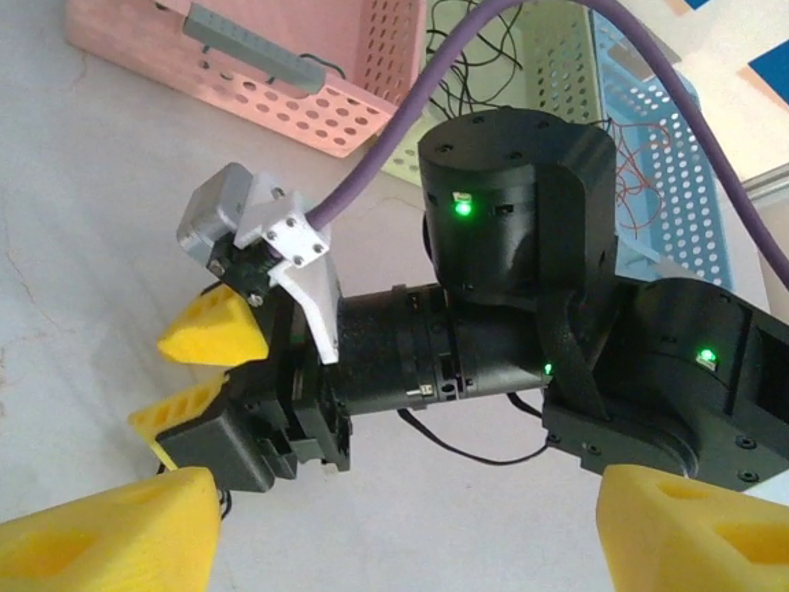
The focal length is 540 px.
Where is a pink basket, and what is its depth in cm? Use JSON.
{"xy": [354, 15], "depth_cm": 46.0}
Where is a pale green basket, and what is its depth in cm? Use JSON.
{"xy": [552, 32], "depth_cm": 58.1}
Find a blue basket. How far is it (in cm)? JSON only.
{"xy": [682, 230], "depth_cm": 62.6}
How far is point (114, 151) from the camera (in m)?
0.317
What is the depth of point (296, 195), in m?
0.190
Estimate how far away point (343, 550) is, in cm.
32.9
